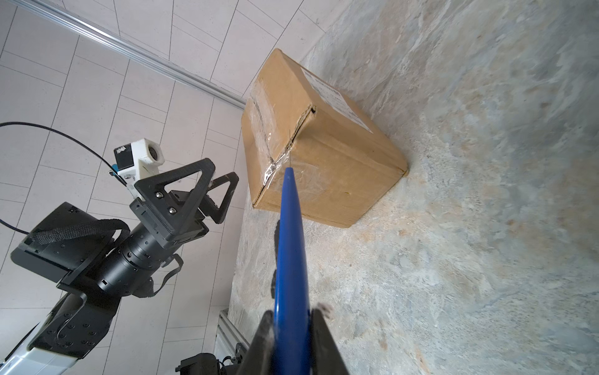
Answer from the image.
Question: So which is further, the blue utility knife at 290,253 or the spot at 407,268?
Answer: The spot at 407,268 is the more distant one.

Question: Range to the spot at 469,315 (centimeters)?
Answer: The depth is 18.6 cm.

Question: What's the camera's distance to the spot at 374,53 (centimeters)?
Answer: Its depth is about 35.1 cm.

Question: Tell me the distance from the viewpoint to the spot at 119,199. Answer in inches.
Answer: Roughly 25.1 in.

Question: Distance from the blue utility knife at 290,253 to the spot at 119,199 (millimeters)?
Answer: Around 751 mm, point to point.

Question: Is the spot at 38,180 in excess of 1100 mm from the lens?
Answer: no

